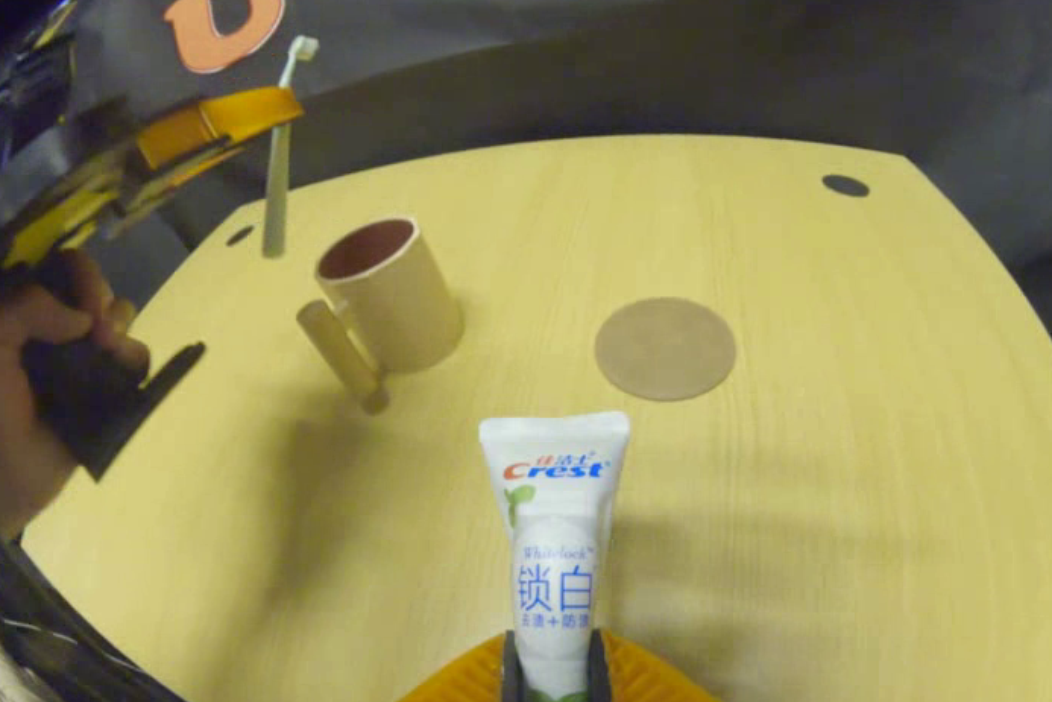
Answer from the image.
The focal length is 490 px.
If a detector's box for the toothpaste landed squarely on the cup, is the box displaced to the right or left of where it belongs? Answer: left
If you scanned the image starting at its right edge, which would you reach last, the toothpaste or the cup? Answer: the cup
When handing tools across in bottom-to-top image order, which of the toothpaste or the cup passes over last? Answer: the cup
